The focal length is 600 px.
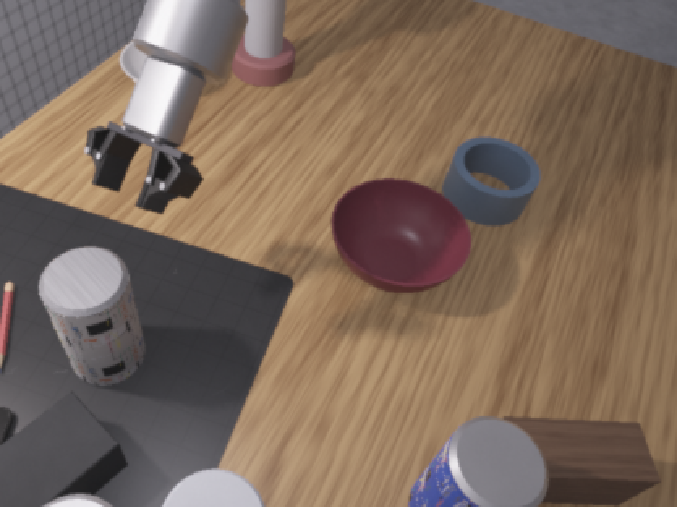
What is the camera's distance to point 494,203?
67.5 centimetres

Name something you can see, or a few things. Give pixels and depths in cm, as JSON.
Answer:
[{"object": "block", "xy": [591, 459], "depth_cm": 47.4}]

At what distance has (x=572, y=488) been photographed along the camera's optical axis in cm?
48.1

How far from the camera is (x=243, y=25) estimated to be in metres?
0.438

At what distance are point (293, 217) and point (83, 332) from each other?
0.290 m

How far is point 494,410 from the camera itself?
559 millimetres

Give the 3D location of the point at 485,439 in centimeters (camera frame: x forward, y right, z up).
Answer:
(40.8, 9.7, -12.5)

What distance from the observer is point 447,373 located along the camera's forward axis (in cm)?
57.5

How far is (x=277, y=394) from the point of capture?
0.535 metres

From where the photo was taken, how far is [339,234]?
625 mm

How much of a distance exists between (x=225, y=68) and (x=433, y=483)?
33.6cm

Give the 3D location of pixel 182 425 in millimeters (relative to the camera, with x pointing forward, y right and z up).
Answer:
(503, -135, -148)

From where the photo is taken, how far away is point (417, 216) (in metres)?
0.666
